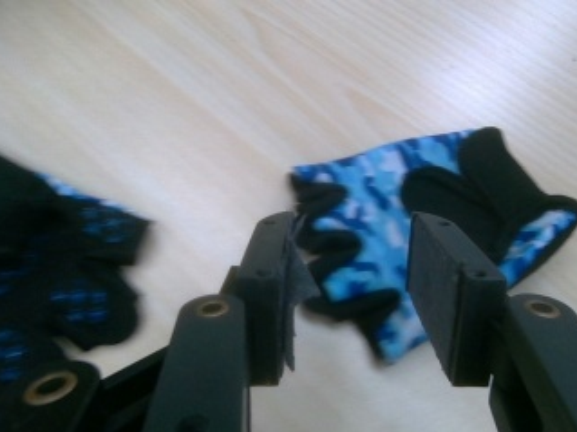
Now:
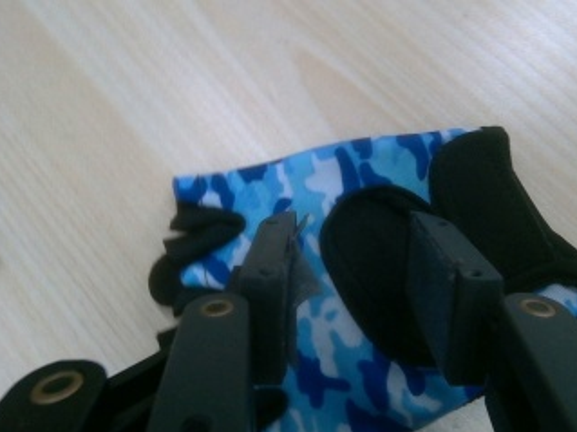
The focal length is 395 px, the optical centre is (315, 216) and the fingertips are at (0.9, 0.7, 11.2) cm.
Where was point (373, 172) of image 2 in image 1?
[422, 158]
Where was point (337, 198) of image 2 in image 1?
[404, 174]
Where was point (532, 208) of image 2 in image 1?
[526, 172]
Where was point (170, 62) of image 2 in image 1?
[264, 99]
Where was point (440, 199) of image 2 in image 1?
[466, 172]
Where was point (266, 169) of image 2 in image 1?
[353, 159]
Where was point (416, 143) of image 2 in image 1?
[446, 139]
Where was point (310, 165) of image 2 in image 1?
[381, 155]
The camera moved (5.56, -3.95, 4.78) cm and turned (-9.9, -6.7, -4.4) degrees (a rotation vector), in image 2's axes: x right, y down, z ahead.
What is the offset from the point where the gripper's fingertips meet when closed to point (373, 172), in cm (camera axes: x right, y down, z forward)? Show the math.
Match in image 1: (422, 158)
Lens distortion: small
Corrected for the turn = (422, 158) rotated by (9.9, 6.7, 4.4) degrees = (486, 93)
Disparity in x = 486 - 373 = 113 px
Pixels from centre = 486 - 315 = 171 px
Depth = (focal length · move right - pixels from centre · move ahead) / disparity = (395 · 5.56 - 171 · 4.78) / 113 = (2196.2 - 817.38) / 113 = 1378.82 / 113 = 12.2 cm
Right of the camera = (x - centre x) · depth / focal length = (373 - 315) · 12.2 / 395 = 1.8 cm
Down from the camera = (y - centre y) · depth / focal length = (172 - 216) · 12.2 / 395 = -1.4 cm
From the fingertips = (right, down, depth) - fingertips = (1.8, -1.4, 12.2) - (0.9, 0.7, 11.2) = (0.9, -2.1, 1.0) cm
Would the fingertips close on that exact spot? no
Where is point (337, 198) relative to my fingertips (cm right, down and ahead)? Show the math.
Match in image 1: (404, 174)
Lens distortion: small
Corrected for the turn = (404, 174) rotated by (9.9, 6.7, 4.4) degrees = (464, 110)
Disparity in x = 464 - 337 = 127 px
Pixels from centre = 464 - 315 = 149 px
Depth = (focal length · move right - pixels from centre · move ahead) / disparity = (395 · 5.56 - 149 · 4.78) / 127 = (2196.2 - 712.22) / 127 = 1483.98 / 127 = 11.7 cm
Right of the camera = (x - centre x) · depth / focal length = (337 - 315) · 11.7 / 395 = 0.7 cm
Down from the camera = (y - centre y) · depth / focal length = (198 - 216) · 11.7 / 395 = -0.5 cm
From the fingertips = (right, down, depth) - fingertips = (0.7, -0.5, 11.7) - (0.9, 0.7, 11.2) = (-0.2, -1.2, 0.5) cm
Would the fingertips close on that exact spot? maybe
